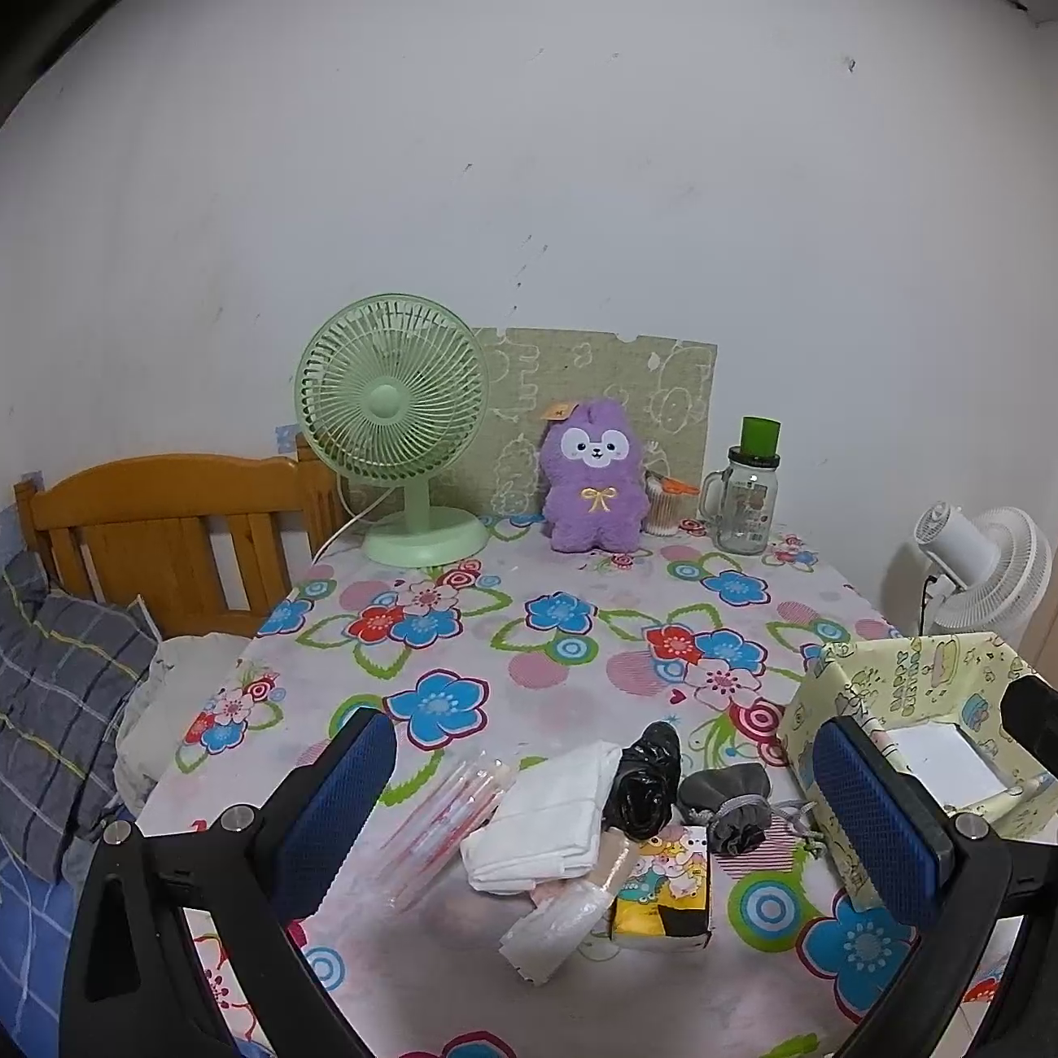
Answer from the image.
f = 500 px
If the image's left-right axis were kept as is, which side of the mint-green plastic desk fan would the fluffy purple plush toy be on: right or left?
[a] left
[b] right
b
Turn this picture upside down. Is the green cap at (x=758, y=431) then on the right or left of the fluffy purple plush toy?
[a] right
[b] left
b
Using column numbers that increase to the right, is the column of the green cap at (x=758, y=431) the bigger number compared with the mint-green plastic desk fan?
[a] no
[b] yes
b
